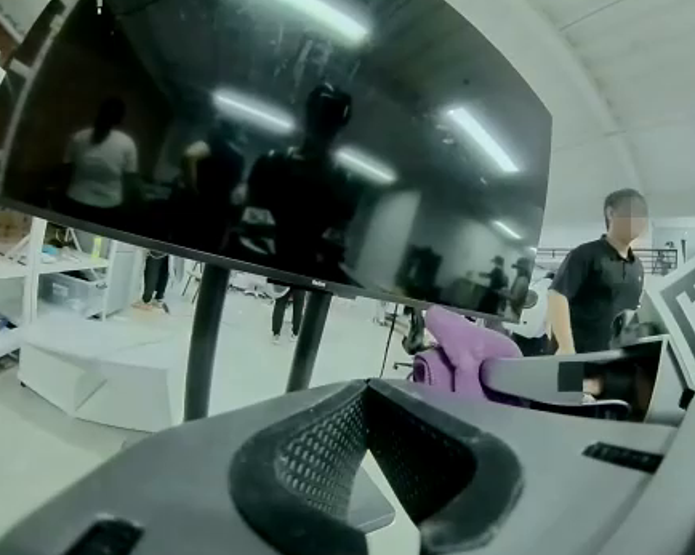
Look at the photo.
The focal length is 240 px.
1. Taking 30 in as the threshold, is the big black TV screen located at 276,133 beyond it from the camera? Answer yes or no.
No
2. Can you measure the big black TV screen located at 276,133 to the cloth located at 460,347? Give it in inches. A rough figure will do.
Around 13 in
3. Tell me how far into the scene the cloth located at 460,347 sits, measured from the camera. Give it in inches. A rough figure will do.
Around 7 in
